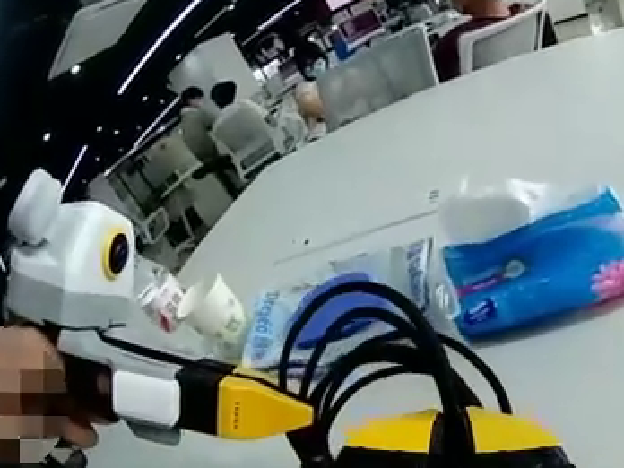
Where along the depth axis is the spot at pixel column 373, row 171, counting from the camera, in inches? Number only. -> 25.0
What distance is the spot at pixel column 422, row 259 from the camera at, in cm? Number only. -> 32.2
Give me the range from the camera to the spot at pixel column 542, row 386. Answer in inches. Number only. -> 7.2
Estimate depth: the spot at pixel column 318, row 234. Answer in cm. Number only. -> 56.5
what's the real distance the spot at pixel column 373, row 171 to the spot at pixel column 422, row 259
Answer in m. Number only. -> 0.338
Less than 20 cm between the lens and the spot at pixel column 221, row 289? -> no
